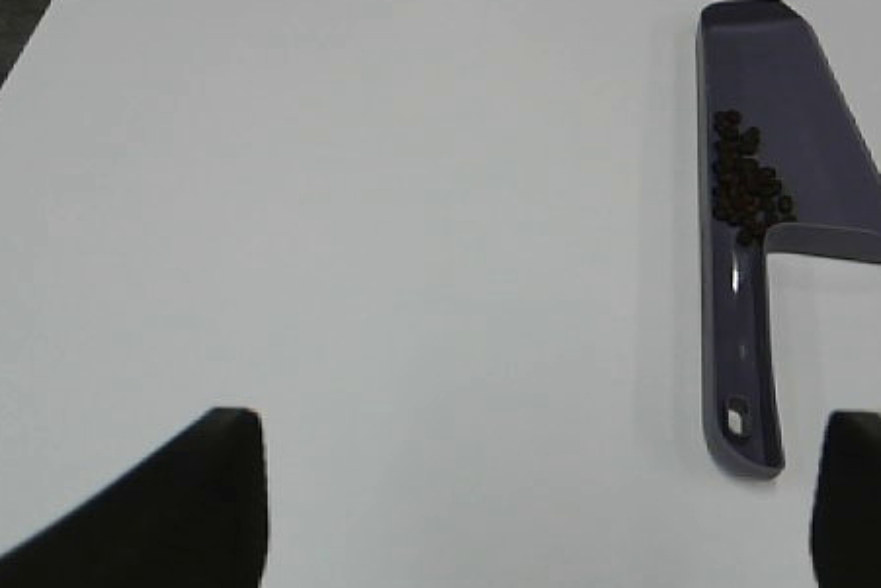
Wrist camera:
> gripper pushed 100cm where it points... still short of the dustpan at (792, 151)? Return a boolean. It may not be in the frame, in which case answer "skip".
False
